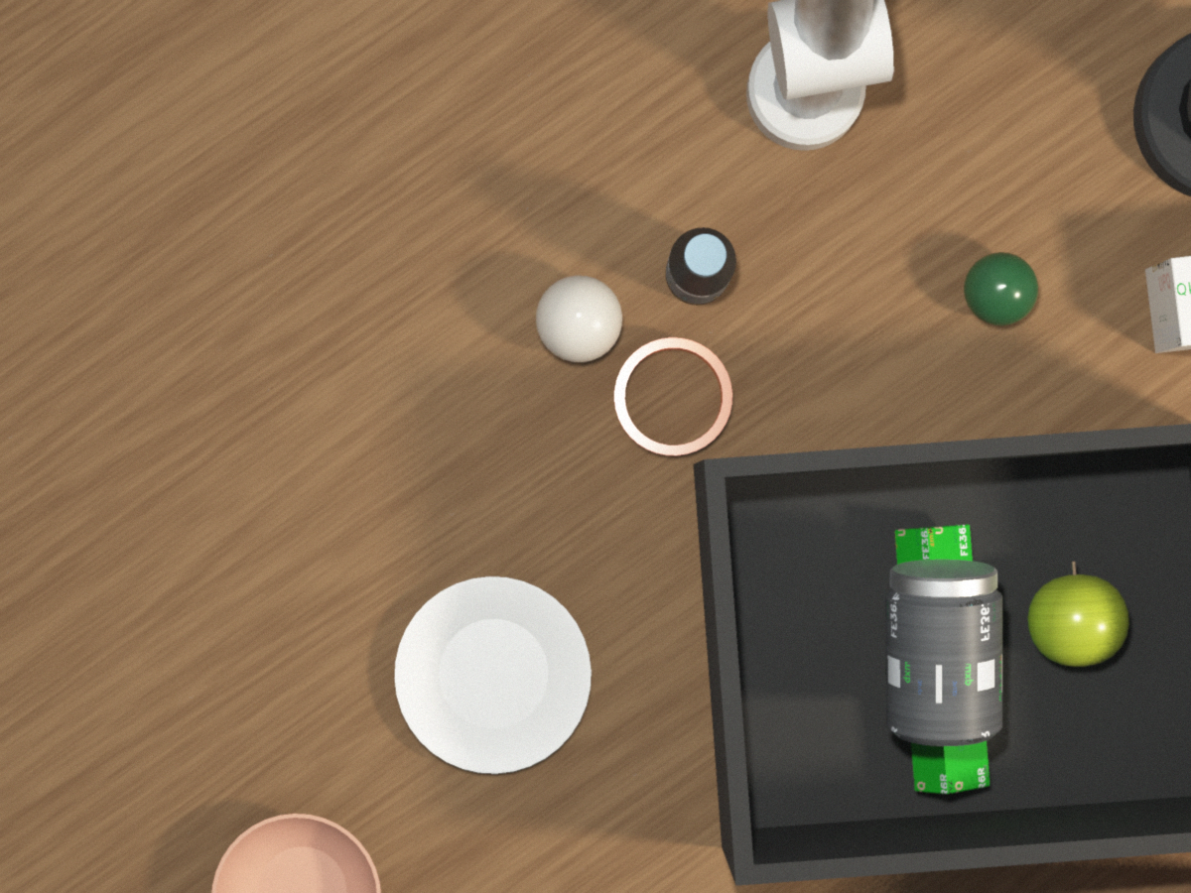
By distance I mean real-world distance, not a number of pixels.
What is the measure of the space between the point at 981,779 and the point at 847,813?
0.356 feet

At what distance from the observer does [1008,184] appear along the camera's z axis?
5.594 feet

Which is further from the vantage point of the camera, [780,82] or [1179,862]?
[1179,862]

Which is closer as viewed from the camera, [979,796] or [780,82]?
[780,82]

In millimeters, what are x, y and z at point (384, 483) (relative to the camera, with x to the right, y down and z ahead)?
(-165, 29, 1698)

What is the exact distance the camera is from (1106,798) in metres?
1.688

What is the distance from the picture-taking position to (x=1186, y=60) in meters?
1.672

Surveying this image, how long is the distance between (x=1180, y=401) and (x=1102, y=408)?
0.203 ft

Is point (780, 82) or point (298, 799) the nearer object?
point (780, 82)

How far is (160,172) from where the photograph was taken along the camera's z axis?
1.705 m

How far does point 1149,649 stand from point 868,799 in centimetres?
24.9

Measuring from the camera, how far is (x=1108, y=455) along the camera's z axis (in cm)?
169.6

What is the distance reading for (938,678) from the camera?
5.089ft

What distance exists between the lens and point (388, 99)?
1.707 meters

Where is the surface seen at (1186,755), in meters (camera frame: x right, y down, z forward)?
(0.461, 0.241, 1.689)

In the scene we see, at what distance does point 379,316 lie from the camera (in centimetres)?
170.2

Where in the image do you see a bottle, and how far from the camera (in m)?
(700, 266), 1.575 m

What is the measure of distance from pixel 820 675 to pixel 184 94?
0.676 meters
